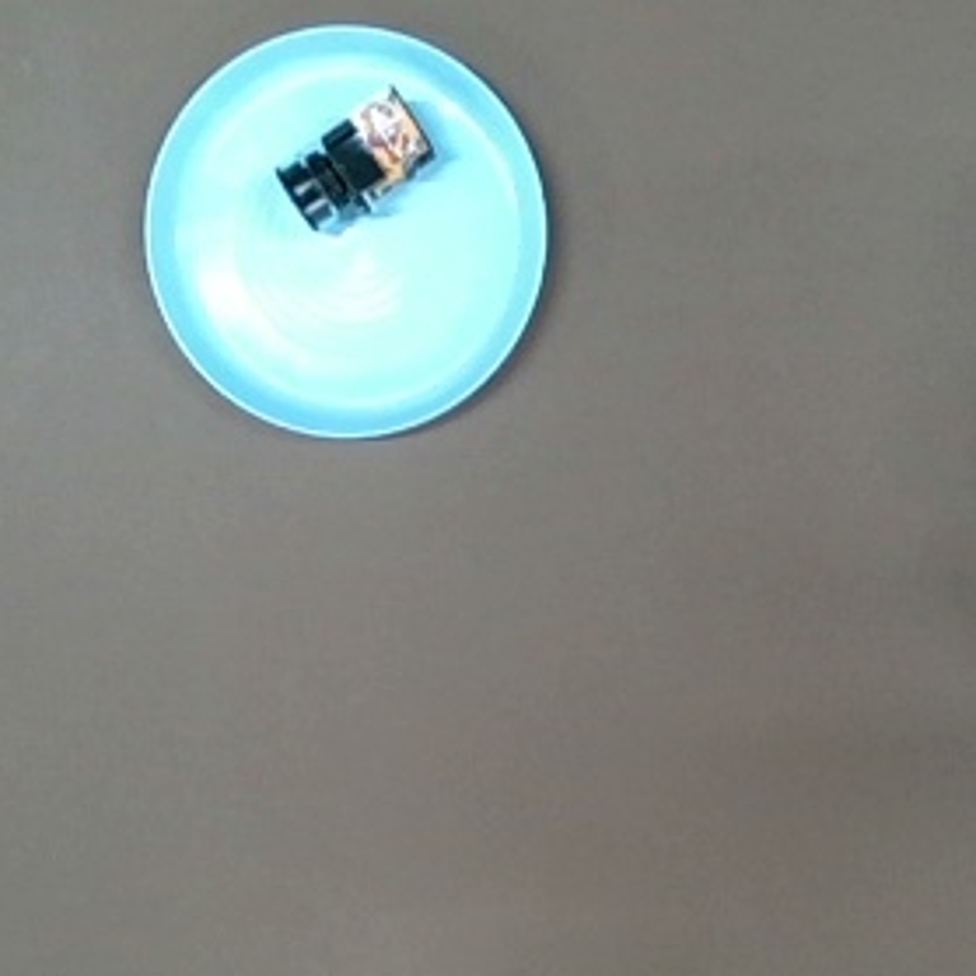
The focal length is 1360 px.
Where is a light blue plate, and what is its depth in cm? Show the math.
Pixel: (358, 327)
Opposite edges: (344, 29), (344, 435)
Apparent span = 435 - 29 = 406 px
Actual span ≈ 18.3 cm
Depth = focal length × actual span / apparent span = 1360 × 18.3 / 406 = 61.3 cm
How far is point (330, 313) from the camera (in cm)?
63.5
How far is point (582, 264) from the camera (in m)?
0.635
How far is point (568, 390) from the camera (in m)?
0.643
